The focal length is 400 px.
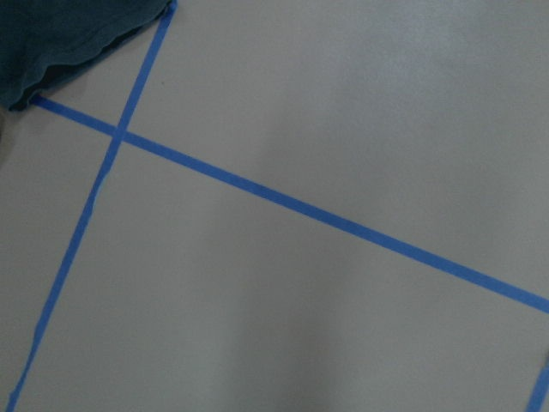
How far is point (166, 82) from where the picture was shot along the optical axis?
14.08 inches

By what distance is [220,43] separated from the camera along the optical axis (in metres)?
0.353

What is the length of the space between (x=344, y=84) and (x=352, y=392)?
256mm

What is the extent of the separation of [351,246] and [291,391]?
0.430ft

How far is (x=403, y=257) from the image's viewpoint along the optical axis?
325 mm

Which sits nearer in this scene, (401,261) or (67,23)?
(401,261)

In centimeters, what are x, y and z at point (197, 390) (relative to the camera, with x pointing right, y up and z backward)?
(-6.7, -16.0, -34.1)

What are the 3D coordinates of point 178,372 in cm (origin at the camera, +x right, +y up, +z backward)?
(-8.4, -14.6, -34.4)

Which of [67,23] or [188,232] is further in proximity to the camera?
[67,23]

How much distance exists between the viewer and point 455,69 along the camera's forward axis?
32.6cm

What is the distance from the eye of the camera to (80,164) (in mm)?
365

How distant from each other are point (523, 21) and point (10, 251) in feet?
1.614

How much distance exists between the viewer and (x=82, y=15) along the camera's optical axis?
1.221 feet

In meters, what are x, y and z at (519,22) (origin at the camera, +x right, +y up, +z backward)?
(0.199, 0.148, -0.321)

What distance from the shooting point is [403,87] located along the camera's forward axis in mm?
331

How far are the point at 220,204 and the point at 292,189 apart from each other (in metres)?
0.064

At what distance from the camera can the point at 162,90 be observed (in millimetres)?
358

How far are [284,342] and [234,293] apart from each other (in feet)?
0.190

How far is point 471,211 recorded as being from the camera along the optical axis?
31.9cm

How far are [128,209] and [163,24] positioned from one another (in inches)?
6.73

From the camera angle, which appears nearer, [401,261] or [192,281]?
[401,261]
